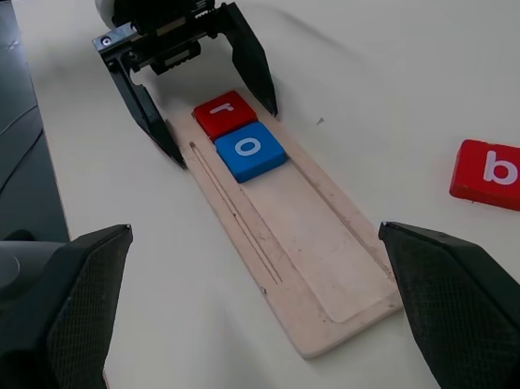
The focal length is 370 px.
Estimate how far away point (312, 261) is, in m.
0.20
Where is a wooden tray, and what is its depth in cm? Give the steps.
Pixel: (314, 255)
Endpoints: (234, 244), (334, 185)
Size in pixels = √((334 - 234)² + (244 - 185)²) = 116 px
Physical size ≈ 6.9 cm
Distance from the camera = focal length × physical size / size in pixels = 370 × 6.9 / 116 = 22.0 cm
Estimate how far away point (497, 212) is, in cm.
19.9
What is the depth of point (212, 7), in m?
0.25
